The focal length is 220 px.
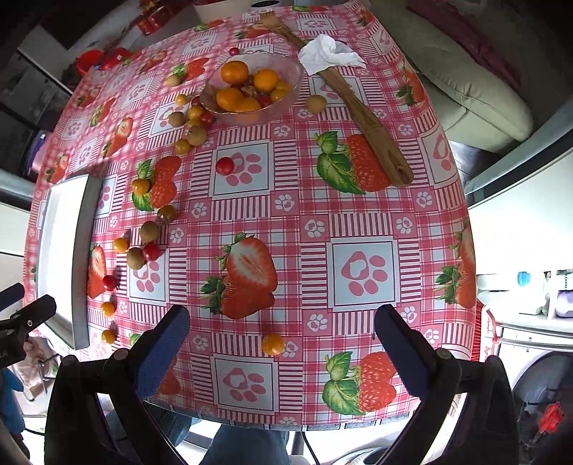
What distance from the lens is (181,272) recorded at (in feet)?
0.750

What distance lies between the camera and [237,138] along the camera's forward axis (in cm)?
24.5

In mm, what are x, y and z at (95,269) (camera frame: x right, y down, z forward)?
(-287, 39, 250)

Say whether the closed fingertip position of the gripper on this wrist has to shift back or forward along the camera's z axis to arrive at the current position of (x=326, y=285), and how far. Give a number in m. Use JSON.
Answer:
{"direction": "forward", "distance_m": 0.079}

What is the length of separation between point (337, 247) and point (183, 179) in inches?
7.81

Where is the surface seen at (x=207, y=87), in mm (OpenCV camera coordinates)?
(-95, -201, 218)

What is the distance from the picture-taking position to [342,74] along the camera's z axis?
9.60 inches

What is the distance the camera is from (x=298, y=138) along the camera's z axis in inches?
9.22

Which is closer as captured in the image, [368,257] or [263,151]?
[368,257]

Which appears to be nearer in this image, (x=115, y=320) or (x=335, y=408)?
(x=335, y=408)

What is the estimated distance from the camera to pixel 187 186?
0.243 meters

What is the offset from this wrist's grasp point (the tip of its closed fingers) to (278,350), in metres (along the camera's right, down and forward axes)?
(-0.004, 0.063, 0.061)

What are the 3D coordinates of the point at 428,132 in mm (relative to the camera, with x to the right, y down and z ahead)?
(174, -131, 192)

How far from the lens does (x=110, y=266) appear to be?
0.245 metres

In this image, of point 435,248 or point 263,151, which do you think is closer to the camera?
point 435,248

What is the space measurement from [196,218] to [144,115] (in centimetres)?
24.9

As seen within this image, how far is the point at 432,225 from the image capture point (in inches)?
7.67

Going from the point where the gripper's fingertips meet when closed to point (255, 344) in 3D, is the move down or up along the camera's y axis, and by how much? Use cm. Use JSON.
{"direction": "down", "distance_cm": 6.6}

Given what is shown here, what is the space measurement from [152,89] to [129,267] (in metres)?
0.339

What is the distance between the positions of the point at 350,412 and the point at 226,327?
0.168 metres

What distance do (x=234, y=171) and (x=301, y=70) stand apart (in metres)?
0.145

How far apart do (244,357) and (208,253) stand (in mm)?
118

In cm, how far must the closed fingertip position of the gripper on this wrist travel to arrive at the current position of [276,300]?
8.5

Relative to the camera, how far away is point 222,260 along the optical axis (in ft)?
0.738

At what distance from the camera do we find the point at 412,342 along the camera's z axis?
0.069 m
